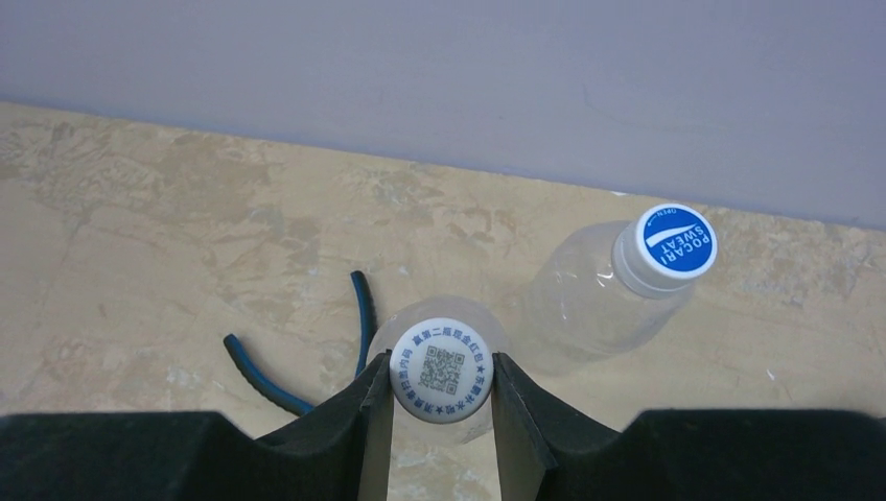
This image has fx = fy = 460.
### In a 1x2 grid whose cells are indexed by decreasing x, which cell contains the white cap at (666, 244), column 0 or column 1?
[a] column 1 [b] column 0
[b]

### After releasing the white cap at (666, 244), which way in the camera image should the wrist move to get to the printed code, right or left?
[a] right [b] left
[b]

### When carrying the printed code past obstacles, does the arm need more clearance than with the white cap at (666, 244)?
[a] no [b] yes
[a]

### Is the white cap at (666, 244) less likely than the printed code to fit entirely within the robot hand?
[a] no [b] yes
[b]

